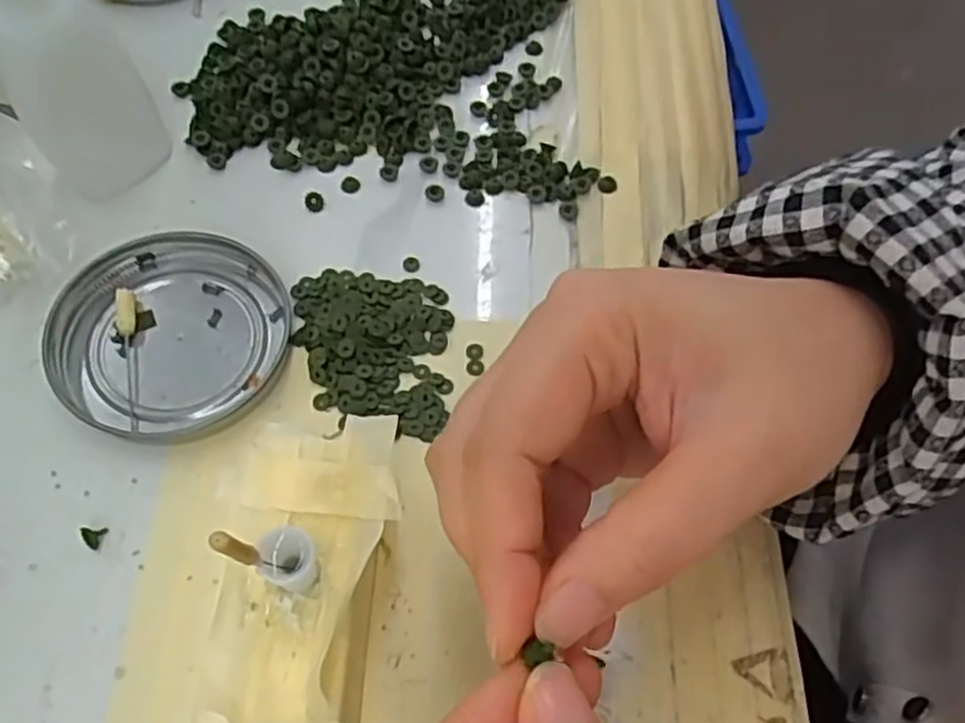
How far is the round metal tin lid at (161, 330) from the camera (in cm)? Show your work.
Opposite edges: (42, 338), (291, 338)
Actual size ≈ 8.5 cm
Size in pixels = 291 - 42 = 249 px
Focal length ≈ 760 px
Depth = focal length * actual size / size in pixels = 760 * 8.5 / 249 = 25.9 cm
